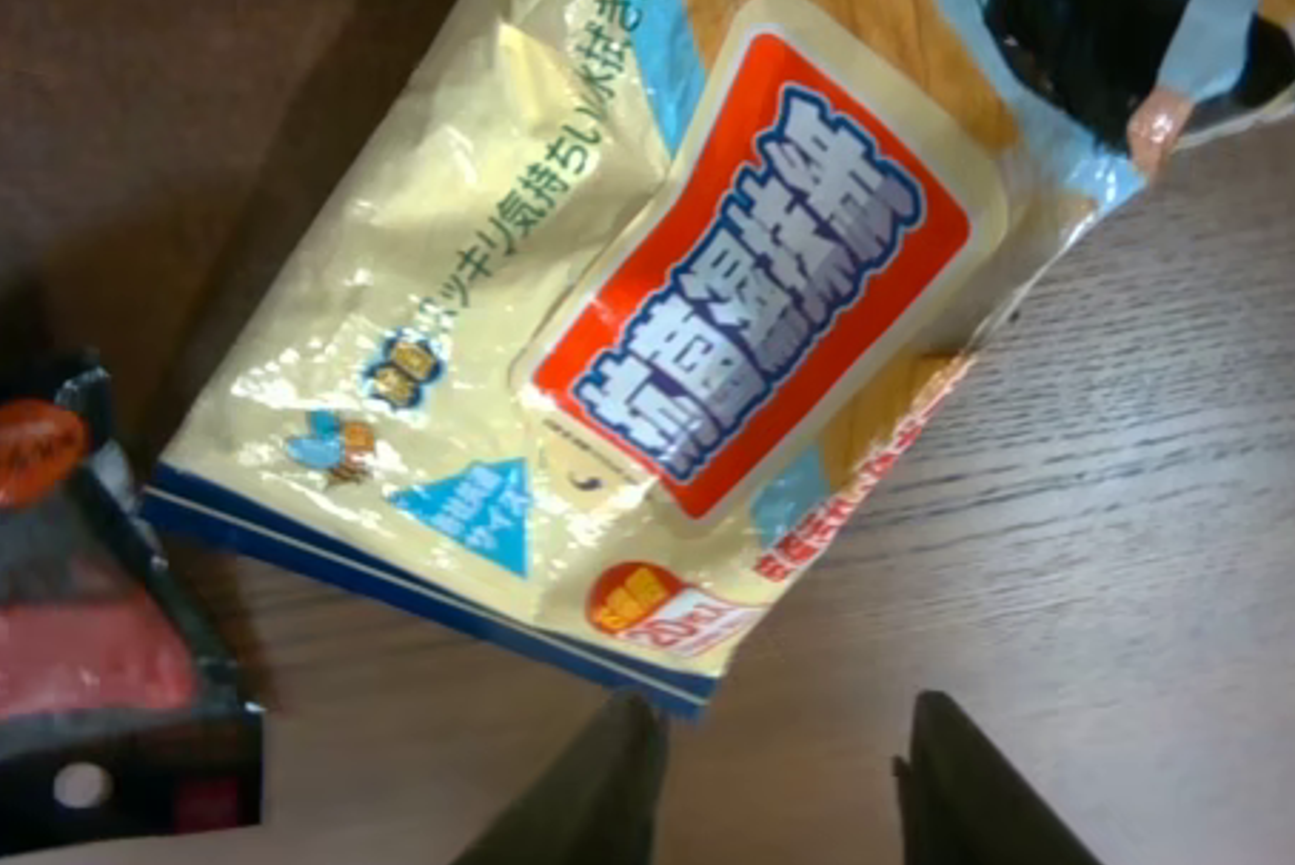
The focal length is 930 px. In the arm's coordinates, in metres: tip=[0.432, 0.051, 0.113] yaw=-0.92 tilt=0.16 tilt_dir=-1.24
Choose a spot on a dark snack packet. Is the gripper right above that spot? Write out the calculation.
Dark snack packet: pixel (64, 715)
Going straight down, the gripper lands at: (712, 386)
Offset right in the picture ~ -0.145 m
Offset up in the picture ~ -0.083 m
Picture right, in the arm's axes = (cos(yaw), sin(yaw)) = (cos(-0.92), sin(-0.92)) = (0.606, -0.796)
Picture up, in the arm's axes = (-sin(yaw), cos(yaw)) = (0.796, 0.606)
Move = offset right * picture right + offset up * picture up = -0.145 * (0.606, -0.796) + (-0.083) * (0.796, 0.606) = (-0.154, 0.065) m
New position = tip + move = (0.432, 0.051) + (-0.154, 0.065) = (0.278, 0.116) m
Length of the move = sqrt((-0.154)**2 + 0.065**2) = 0.167 m
Lined up (within 0.02 m)? 0.167 >= 0.02, so no
